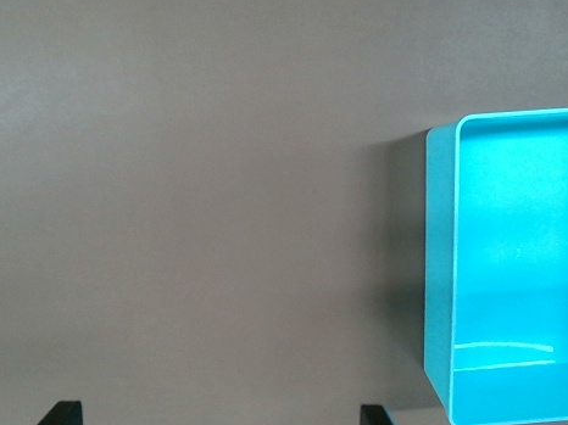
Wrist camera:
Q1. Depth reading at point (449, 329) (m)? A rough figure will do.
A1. 0.48 m

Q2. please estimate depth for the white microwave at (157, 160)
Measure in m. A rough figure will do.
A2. The camera can't see the white microwave from here.

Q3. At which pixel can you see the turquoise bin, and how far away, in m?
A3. (440, 312), 0.51 m

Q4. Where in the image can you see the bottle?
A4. I can't tell, because I don't see any bottle.

